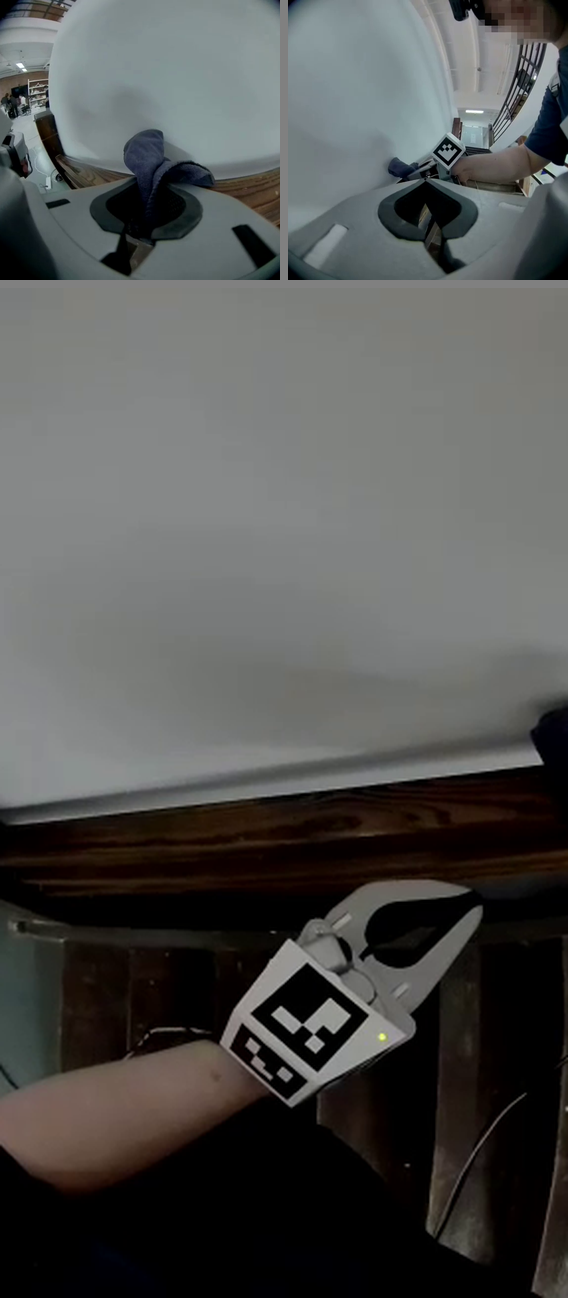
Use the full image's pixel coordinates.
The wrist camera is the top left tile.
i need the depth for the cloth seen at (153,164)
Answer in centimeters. 9 cm or so.
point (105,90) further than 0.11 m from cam yes
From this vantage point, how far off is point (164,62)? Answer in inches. Estimated at 4 in.
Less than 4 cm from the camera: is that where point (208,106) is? no
